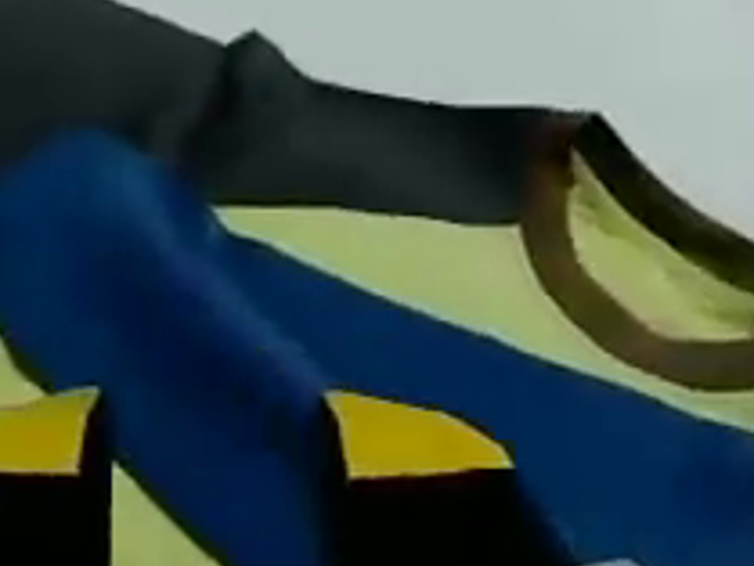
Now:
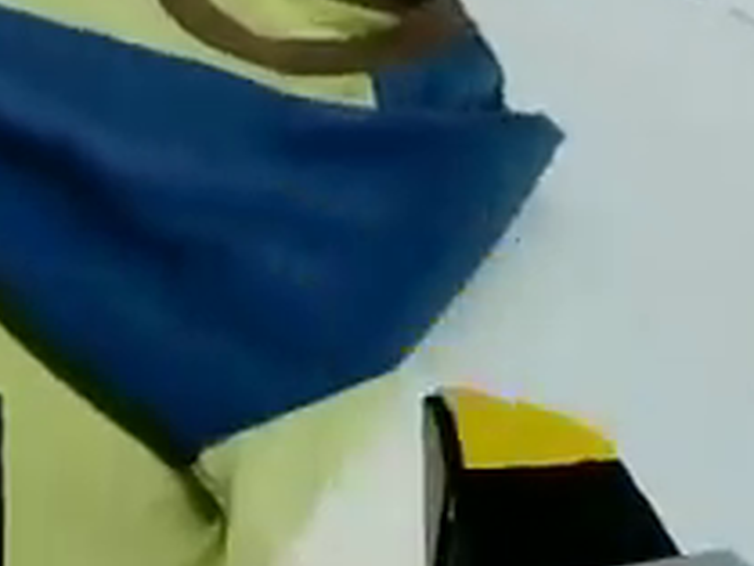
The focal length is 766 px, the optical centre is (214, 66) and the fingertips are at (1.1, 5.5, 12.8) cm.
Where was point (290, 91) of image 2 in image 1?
[696, 415]
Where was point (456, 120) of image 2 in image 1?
out of view
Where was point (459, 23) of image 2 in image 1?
out of view
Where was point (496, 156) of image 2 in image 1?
out of view
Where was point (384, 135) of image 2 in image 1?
out of view
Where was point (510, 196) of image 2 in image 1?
out of view
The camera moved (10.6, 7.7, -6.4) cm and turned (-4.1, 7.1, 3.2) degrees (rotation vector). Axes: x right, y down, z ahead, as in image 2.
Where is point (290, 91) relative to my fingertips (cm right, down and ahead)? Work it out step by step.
In image 1: (696, 415)
Lens distortion: too large to triangulate
Depth ≈ 27.0 cm
Right of the camera = (x - centre x) * depth / focal length = (290 - 214) * 27.0 / 766 = 2.7 cm
Down from the camera = (y - centre y) * depth / focal length = (91 - 66) * 27.0 / 766 = 0.9 cm
Offset = (right, down, depth) - fingertips = (2.7, 0.9, 27.0) - (1.1, 5.5, 12.8) = (1.6, -4.6, 14.2) cm
Between the fingers? no
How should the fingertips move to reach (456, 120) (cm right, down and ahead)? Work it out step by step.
In image 1: out of view, so can't triangulate
Depth ≈ 24.5 cm
Right of the camera ≈ 8.0 cm
Down from the camera ≈ 1.8 cm
Offset = (right, down, depth) - fingertips = (8.0, 1.8, 24.5) - (1.1, 5.5, 12.8) = (6.9, -3.7, 11.7) cm
Between the fingers? no
